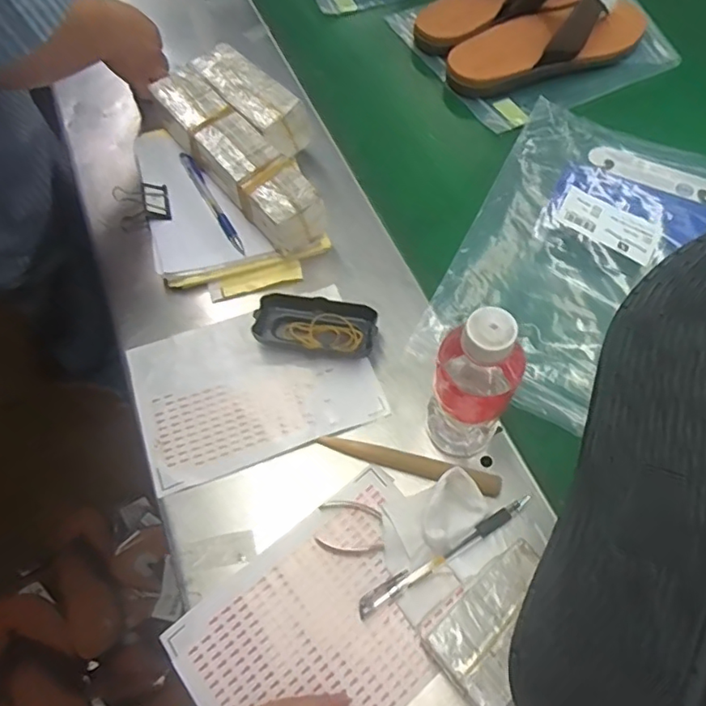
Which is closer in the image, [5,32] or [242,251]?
[5,32]

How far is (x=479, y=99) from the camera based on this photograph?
705mm

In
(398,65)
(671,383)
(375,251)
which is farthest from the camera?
(398,65)

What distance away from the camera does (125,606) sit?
95.8 cm

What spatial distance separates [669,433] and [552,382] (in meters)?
0.229

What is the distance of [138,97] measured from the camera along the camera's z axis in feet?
2.340

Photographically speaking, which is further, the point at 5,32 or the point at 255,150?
the point at 255,150

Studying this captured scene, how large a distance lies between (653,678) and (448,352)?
8.51 inches

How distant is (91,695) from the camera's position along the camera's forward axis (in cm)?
91.1

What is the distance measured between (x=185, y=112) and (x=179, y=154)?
0.055m

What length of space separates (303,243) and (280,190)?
0.178 feet

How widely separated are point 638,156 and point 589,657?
1.904 ft

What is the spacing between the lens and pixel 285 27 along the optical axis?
0.795m

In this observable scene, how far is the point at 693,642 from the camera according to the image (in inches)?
9.61

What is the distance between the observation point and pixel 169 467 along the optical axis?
0.481 metres

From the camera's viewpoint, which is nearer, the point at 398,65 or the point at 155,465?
the point at 155,465

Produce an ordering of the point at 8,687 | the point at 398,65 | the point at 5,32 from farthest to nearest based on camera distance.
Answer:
the point at 8,687
the point at 398,65
the point at 5,32

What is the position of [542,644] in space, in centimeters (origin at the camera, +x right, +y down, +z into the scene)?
(9.2, 14.1, 27.4)

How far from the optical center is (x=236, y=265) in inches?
22.21

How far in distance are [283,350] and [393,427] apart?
0.124 meters

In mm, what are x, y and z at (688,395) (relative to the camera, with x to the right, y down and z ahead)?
(170, 21, 285)

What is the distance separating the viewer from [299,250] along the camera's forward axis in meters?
0.566

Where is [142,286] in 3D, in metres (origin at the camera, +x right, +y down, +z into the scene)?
(-0.215, -0.068, 0.575)
